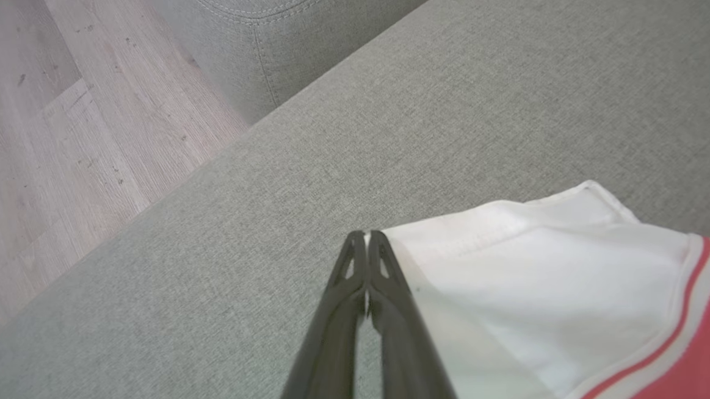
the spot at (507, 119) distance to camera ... 161 mm
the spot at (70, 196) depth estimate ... 645 mm
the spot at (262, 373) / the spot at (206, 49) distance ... 317 mm
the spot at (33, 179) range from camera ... 670 mm
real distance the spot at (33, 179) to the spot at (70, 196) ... 123 mm
